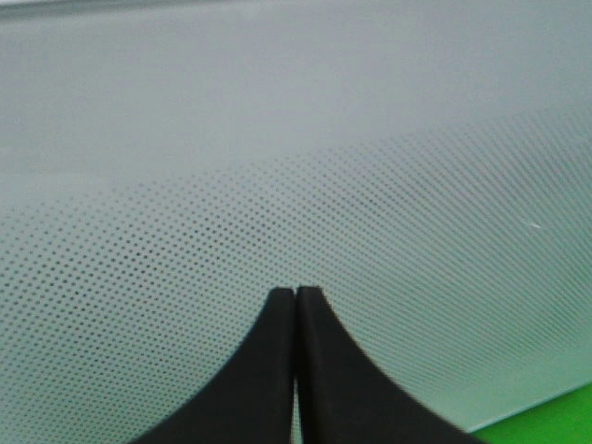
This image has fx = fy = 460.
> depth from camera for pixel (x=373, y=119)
25.9 centimeters
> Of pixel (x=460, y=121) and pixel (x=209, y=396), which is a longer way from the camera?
Pixel (x=460, y=121)
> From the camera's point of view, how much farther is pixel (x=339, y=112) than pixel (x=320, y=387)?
17.5 centimeters
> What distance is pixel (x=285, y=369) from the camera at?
8.2 centimeters
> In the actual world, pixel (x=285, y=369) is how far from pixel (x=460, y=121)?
24.0 centimeters
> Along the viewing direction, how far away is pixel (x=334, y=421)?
6.4 centimeters
